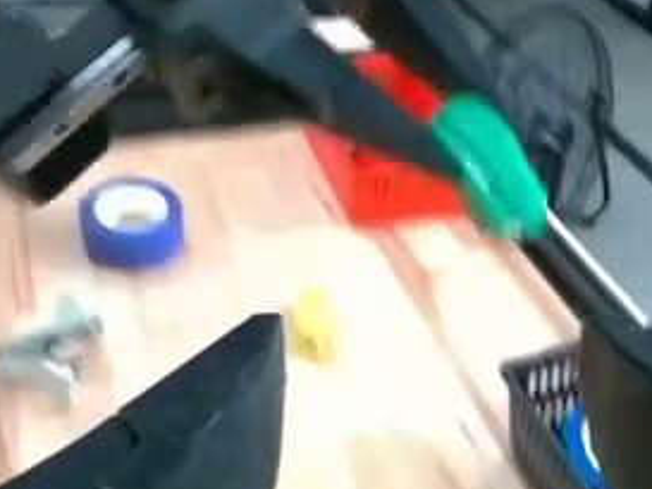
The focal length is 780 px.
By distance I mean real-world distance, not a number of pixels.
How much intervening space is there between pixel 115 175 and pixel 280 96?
368 millimetres

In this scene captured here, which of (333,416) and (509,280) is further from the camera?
(509,280)

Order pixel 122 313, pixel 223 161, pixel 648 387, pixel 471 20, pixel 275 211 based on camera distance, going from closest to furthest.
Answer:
1. pixel 648 387
2. pixel 122 313
3. pixel 275 211
4. pixel 223 161
5. pixel 471 20

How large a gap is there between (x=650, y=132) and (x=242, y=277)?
7.655 ft

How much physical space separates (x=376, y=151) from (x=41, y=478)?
0.146m

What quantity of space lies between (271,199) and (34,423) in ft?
0.732

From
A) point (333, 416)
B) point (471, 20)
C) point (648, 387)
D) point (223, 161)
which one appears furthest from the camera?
point (471, 20)

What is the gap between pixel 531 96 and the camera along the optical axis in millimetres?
1629

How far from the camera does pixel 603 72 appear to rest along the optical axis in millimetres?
1800

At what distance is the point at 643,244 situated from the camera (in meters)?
1.991

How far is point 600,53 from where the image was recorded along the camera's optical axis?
5.809ft

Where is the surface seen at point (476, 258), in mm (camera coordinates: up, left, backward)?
(-9, -101, -513)

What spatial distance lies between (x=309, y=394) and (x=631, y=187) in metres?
2.026

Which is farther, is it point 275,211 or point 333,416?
point 275,211

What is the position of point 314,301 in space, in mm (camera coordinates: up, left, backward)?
(-33, 6, -449)

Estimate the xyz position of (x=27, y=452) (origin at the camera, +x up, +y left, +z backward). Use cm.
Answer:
(-9.7, 14.0, -37.5)

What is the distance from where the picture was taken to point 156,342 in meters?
0.434

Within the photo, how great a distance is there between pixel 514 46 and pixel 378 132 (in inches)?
58.31

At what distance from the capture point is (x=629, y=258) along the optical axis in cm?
193.9

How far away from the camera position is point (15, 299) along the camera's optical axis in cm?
45.1

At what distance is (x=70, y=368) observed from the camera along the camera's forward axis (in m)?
0.397

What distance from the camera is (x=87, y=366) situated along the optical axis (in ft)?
1.368

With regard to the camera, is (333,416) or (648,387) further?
(333,416)
